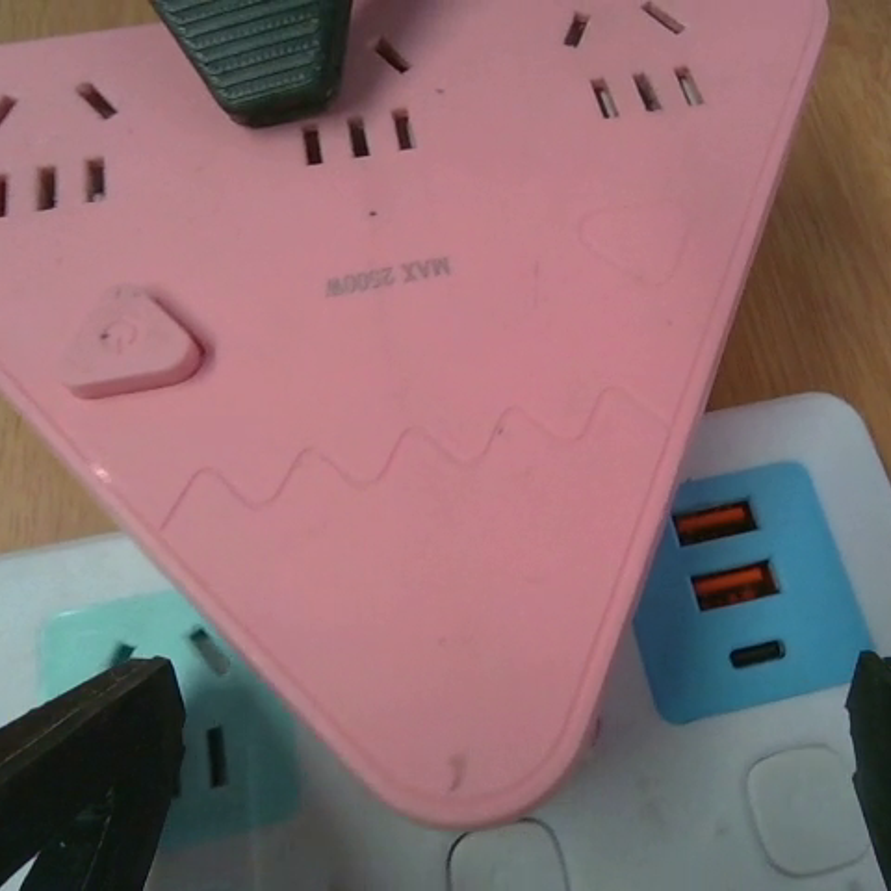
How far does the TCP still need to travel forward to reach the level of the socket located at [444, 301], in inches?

approx. 0.7 in

